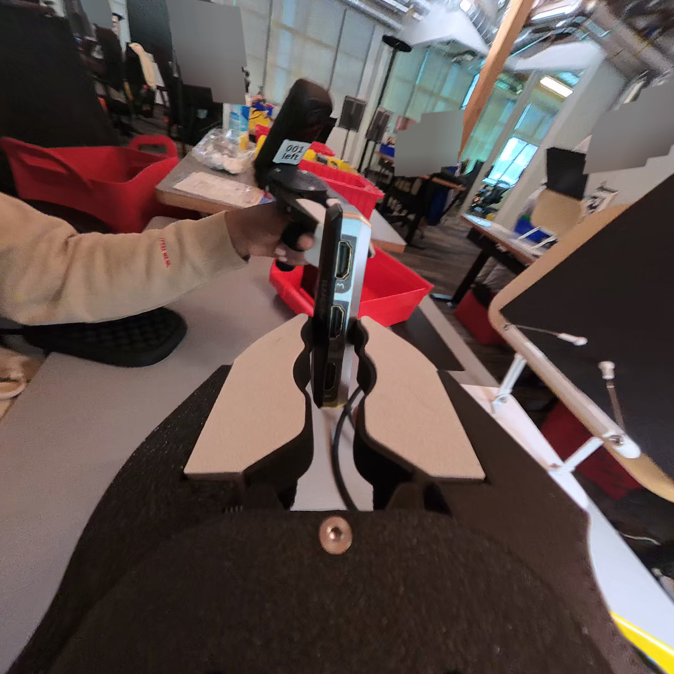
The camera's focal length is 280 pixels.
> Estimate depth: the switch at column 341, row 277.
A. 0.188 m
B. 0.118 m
B.
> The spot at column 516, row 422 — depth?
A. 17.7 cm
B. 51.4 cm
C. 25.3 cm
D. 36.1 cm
B.
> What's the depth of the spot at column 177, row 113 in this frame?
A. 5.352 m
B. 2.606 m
B.
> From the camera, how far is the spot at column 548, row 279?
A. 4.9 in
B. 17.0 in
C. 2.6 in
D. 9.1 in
B.
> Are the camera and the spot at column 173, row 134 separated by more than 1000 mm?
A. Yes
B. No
A.
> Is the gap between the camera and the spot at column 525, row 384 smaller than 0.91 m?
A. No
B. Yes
A.
